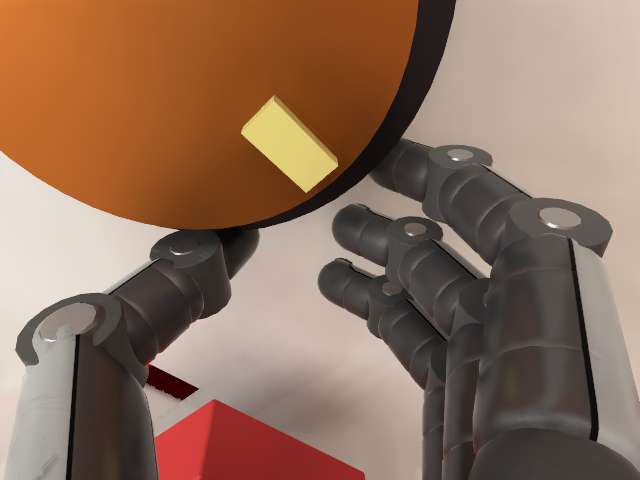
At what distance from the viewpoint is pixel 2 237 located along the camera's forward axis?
186 mm

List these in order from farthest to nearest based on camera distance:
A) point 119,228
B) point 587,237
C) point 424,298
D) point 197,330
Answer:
1. point 197,330
2. point 119,228
3. point 424,298
4. point 587,237

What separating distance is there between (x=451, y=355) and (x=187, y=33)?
8.4 centimetres

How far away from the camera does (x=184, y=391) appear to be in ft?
0.866

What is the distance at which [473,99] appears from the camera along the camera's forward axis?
0.518 feet

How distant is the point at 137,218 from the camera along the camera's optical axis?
0.101 meters

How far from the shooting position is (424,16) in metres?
0.092

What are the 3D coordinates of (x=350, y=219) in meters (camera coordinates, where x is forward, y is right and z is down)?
(0.126, 0.010, -0.007)

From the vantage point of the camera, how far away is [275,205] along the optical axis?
10.0 cm

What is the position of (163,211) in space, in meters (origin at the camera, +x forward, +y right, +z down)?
(0.100, -0.039, -0.007)

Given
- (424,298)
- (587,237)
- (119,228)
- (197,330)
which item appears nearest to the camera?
(587,237)

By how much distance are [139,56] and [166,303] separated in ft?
0.182

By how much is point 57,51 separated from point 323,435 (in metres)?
0.299

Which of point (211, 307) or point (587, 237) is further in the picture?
point (211, 307)

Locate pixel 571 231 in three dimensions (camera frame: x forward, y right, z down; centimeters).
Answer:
(7.1, 4.5, -0.2)

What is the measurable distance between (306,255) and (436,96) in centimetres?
9.4

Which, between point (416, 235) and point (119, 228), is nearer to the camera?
point (416, 235)

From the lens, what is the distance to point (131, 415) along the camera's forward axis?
73mm

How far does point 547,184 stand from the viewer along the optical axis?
0.598ft

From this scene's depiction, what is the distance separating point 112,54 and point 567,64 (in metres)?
0.157

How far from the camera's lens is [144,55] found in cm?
7.9

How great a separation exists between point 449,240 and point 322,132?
12.9 centimetres

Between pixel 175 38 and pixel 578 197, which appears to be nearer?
pixel 175 38
